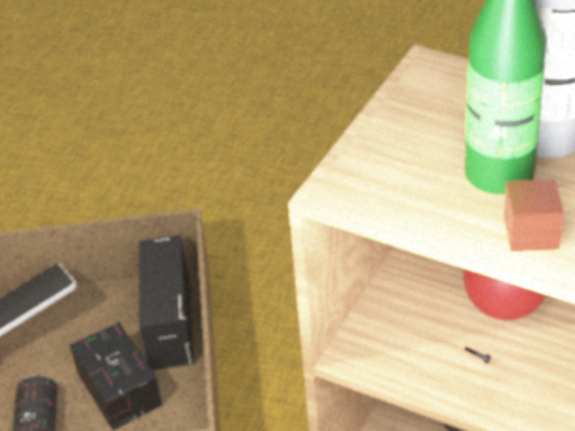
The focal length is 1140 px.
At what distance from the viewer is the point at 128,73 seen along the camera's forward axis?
2159 mm

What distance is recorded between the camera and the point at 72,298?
1.742 m

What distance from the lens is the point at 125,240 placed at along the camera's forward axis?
1.711 m

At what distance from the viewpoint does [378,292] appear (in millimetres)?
1136

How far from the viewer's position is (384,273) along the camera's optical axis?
3.786ft

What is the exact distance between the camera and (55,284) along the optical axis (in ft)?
5.354

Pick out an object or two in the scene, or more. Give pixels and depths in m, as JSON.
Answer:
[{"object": "box", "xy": [164, 302], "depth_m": 1.591}, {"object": "bottle", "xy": [505, 67], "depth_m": 0.840}]

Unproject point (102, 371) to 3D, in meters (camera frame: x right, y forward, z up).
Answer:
(-0.239, 1.553, -0.203)

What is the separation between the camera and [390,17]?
224.9cm

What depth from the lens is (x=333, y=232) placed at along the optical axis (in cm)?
101.7

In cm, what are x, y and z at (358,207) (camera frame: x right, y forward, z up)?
(5.8, 92.9, 0.7)
